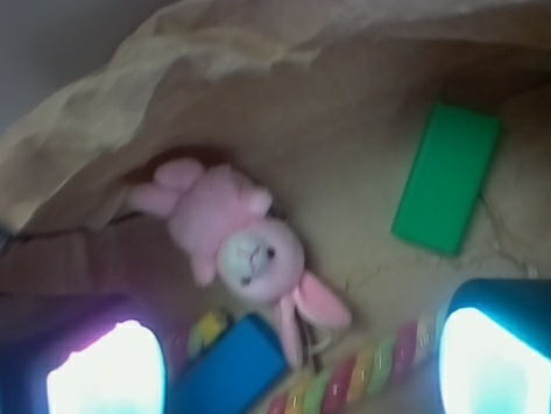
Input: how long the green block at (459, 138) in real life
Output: Estimated 0.059 m.
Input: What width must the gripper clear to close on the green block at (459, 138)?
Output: I'd say 0.028 m.
